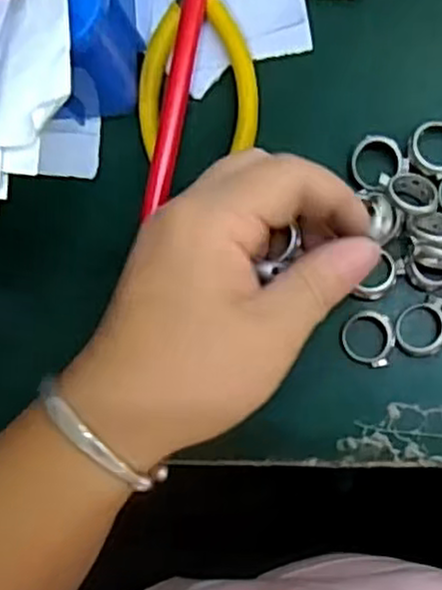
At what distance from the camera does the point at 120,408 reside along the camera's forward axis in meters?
0.218

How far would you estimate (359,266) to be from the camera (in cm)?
24.4

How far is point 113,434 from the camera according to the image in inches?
8.67

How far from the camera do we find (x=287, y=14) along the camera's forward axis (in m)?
0.303

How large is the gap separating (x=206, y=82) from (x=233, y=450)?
0.497 feet

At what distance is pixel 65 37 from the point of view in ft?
0.714

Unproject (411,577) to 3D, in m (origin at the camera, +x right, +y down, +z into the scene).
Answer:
(0.099, 0.147, 0.343)

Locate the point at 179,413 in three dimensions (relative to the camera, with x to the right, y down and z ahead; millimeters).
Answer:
(-13, 38, 223)

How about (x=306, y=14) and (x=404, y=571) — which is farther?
(x=404, y=571)

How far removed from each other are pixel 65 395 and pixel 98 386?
0.012 m

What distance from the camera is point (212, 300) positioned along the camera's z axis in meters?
0.219

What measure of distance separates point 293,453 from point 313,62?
161 mm

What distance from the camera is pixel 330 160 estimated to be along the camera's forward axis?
296mm

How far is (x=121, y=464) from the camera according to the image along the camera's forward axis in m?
0.224

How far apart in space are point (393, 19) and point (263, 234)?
0.127 metres

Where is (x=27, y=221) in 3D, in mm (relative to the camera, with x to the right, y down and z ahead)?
(-78, -28, 314)

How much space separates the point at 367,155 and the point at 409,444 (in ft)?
0.391

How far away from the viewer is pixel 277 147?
0.978ft

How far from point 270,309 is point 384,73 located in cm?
12.9
